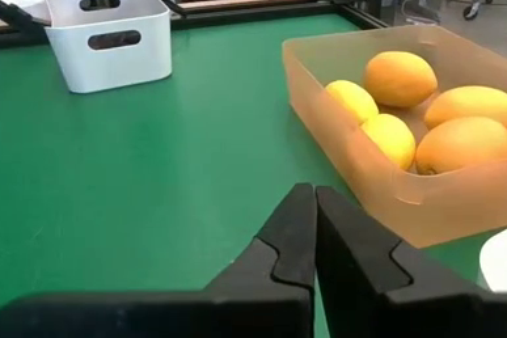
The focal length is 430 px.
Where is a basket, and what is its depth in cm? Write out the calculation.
Position in the image: (109, 36)
Opposite edges: (51, 45), (169, 32)
Span in pixels = sqrt((169 - 51)^2 + (45 - 32)^2) = 119 px
Actual span: about 12.7 cm
Depth = focal length * actual span / span in pixels = 430 * 12.7 / 119 = 45.9 cm
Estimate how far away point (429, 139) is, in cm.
31.2
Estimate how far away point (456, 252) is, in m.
0.275
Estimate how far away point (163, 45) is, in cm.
50.6
